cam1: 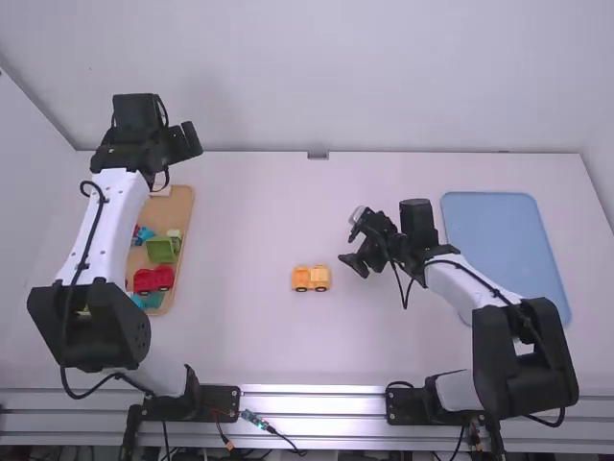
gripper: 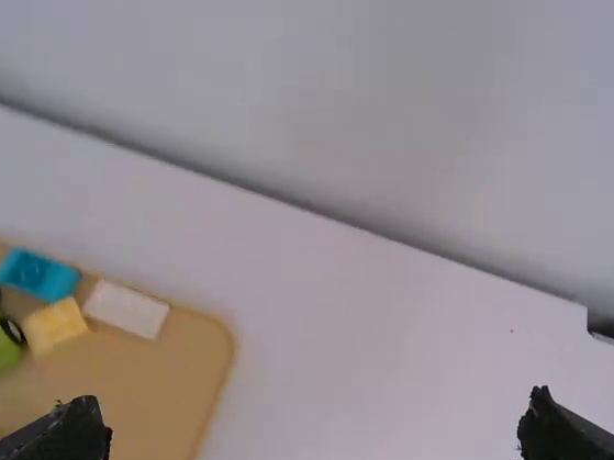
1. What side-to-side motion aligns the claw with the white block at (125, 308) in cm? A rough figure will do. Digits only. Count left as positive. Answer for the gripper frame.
15
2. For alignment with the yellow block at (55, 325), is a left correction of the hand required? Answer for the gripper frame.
Yes
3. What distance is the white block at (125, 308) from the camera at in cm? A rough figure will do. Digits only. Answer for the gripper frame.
36
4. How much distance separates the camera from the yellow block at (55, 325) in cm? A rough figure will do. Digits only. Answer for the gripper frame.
34
